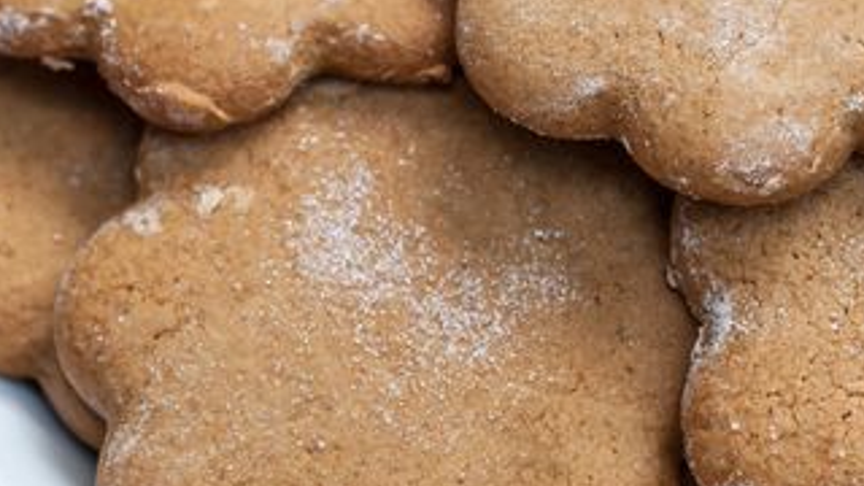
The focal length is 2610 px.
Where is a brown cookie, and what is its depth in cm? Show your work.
Position in the image: (384, 376)
Opposite edges: (60, 317), (676, 430)
Apparent size = √((676 − 60)² + (430 − 317)²) = 626 px
Actual size ≈ 7.8 cm
Distance from the camera = focal length × actual size / apparent size = 2610 × 7.8 / 626 = 32.5 cm
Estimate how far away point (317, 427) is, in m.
0.323
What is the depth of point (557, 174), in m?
0.335
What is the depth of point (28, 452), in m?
0.333
